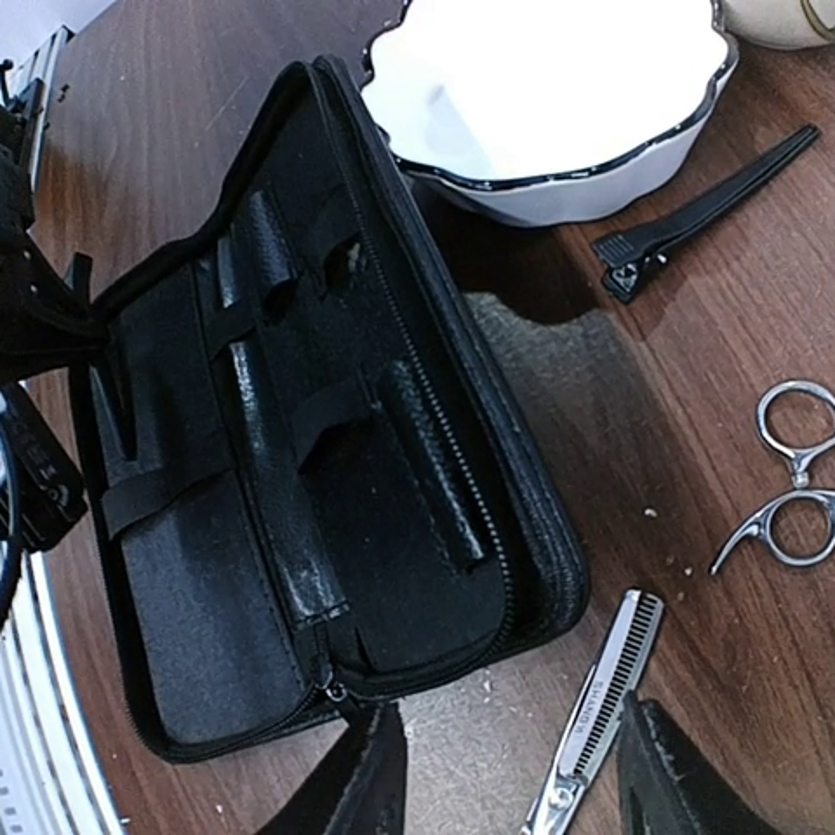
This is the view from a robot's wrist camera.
Input: Would you be wrong to say the black hair clip at <628, 251> is in neither the centre nor the left of the picture?
Output: No
Input: Viewed in portrait after a clockwise quarter-turn, does the black hair clip at <628, 251> lie toward the bottom or top?
Output: Bottom
